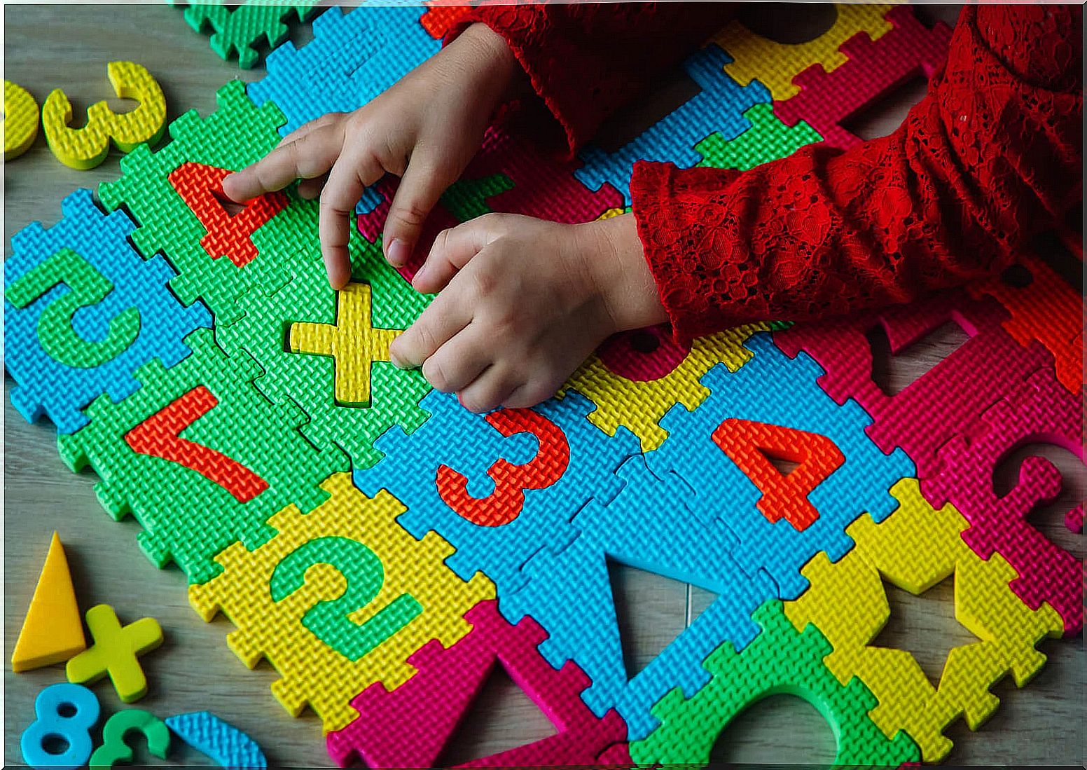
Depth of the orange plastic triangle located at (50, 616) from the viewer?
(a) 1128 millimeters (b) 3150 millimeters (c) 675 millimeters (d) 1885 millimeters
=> (c)
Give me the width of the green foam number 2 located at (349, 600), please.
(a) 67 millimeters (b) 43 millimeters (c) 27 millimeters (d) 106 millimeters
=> (b)
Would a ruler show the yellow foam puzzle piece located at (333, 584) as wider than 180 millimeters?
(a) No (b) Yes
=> (a)
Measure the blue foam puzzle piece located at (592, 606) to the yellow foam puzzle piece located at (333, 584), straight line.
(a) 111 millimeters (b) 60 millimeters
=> (a)
